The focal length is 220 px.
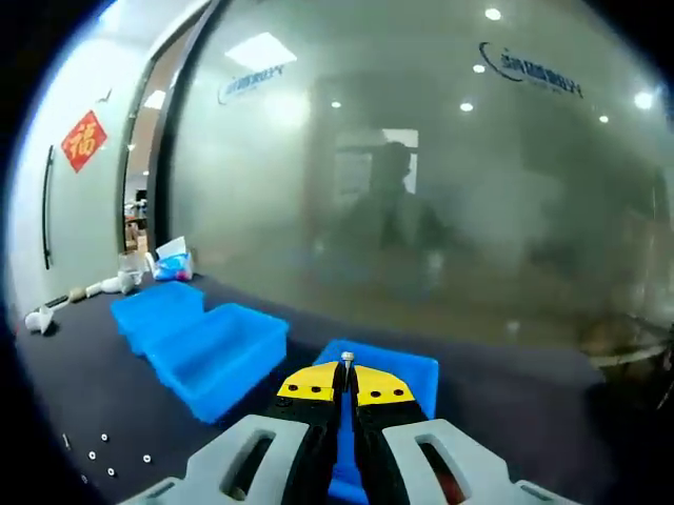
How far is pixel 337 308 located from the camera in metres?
0.421

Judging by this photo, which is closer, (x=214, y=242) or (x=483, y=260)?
(x=483, y=260)

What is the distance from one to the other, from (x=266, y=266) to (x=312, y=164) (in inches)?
9.21

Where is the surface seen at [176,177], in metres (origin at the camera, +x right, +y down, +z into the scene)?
(-0.584, -0.280, 0.553)

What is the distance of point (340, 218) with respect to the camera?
0.380 m

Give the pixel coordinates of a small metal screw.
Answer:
[347, 361]

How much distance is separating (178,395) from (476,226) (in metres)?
0.459

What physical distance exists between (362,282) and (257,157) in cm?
34.2

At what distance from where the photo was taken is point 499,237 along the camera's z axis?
291 millimetres

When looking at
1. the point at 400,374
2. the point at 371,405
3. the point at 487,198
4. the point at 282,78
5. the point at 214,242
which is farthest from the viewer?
the point at 214,242

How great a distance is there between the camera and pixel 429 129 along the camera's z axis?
0.966 feet

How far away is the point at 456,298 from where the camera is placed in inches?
13.22

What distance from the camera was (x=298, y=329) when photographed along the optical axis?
1.156 ft

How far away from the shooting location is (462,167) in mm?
290

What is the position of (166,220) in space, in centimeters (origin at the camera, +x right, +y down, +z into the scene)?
(-66.0, -14.3, 60.6)

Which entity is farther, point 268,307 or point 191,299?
point 268,307

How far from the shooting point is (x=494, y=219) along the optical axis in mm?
289
